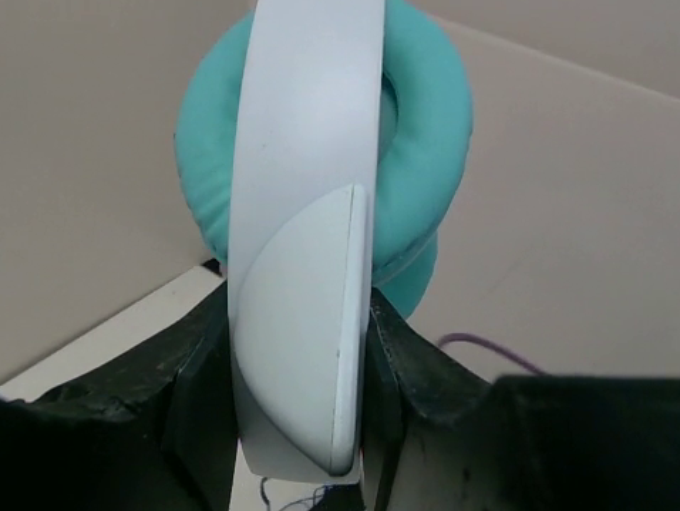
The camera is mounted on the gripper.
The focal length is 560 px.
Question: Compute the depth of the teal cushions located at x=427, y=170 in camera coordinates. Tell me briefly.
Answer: Around 13.0cm.

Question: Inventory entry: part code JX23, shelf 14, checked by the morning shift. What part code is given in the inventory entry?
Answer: The part code is JX23.

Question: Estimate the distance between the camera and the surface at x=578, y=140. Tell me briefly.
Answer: Depth: 67.9cm.

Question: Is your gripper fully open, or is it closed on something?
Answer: It is closed on something, with the dark fingers pressed against either side of the item.

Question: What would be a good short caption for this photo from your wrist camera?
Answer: A robot gripper holds up what looks like a pair of headphones against a plain pale background.

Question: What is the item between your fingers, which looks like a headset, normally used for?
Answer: It is normally worn over the ears to listen to audio.

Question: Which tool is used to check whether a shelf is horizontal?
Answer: A spirit level

